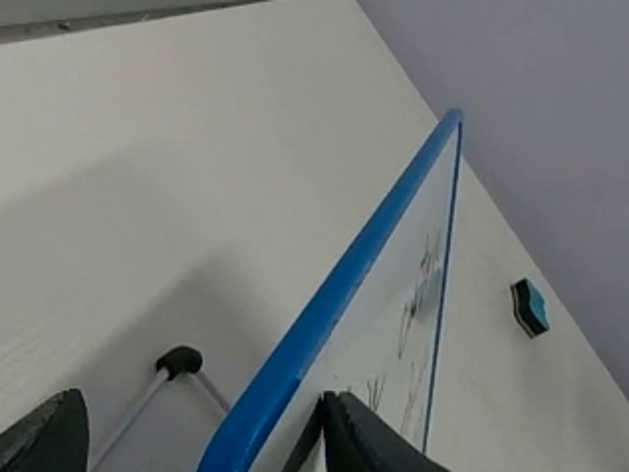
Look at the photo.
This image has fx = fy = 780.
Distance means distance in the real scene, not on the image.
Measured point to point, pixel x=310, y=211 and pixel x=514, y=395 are 28.9 centimeters apart.
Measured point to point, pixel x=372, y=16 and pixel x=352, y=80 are 27.9 centimeters apart.
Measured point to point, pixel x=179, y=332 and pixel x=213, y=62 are 26.3 centimeters apart.
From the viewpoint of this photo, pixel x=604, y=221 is 107.8 centimeters away.
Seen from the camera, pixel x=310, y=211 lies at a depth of 57.1 centimeters.
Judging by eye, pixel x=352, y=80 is 83.5 centimeters from the camera.
